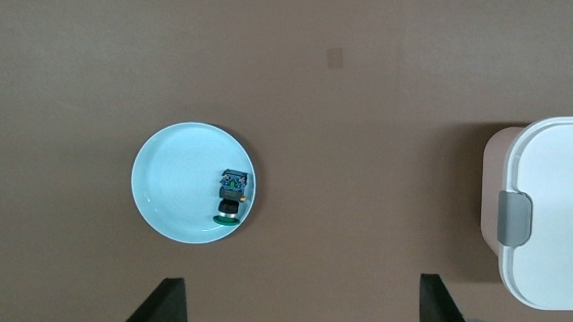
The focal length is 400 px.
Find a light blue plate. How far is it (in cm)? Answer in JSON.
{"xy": [180, 164], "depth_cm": 59.9}
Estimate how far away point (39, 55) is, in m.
0.583
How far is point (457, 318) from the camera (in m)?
0.116
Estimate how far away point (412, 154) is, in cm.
60.6
